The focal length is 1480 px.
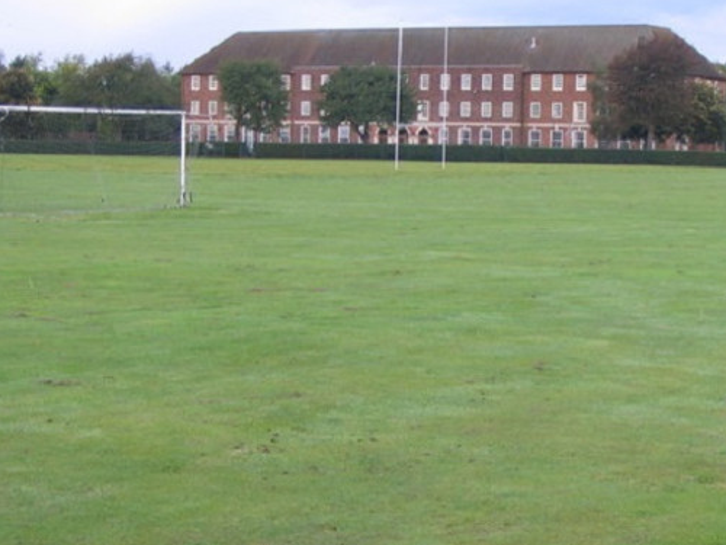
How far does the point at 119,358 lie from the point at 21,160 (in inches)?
2370

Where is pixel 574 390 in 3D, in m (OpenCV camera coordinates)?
(1.87, 1.04, 12.98)

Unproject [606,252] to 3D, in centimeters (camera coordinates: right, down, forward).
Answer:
(454, -38, 2743)

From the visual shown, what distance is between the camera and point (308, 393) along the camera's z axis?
41.8 feet

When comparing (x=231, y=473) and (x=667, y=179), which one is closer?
(x=231, y=473)

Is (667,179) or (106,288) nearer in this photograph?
(106,288)

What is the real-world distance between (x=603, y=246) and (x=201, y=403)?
17.7 m

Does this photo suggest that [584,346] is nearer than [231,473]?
No

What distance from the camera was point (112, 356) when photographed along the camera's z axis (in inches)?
582

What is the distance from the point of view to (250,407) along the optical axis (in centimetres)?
1214

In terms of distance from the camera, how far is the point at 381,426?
11.4 meters

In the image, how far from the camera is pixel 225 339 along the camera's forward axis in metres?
15.8

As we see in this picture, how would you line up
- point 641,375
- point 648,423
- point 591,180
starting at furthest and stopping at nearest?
point 591,180 > point 641,375 > point 648,423

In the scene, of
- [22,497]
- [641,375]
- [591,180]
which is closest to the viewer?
[22,497]

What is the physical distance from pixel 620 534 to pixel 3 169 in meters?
65.5

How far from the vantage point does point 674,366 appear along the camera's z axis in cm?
1436

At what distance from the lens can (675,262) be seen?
25246 millimetres

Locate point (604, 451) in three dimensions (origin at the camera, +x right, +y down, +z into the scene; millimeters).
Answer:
(1742, 1287, 10580)

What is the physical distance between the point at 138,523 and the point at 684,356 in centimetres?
780

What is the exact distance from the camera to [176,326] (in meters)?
16.8

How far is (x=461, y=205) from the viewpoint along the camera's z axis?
153ft

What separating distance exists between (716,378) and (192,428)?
5.18 metres

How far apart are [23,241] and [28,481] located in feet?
69.6
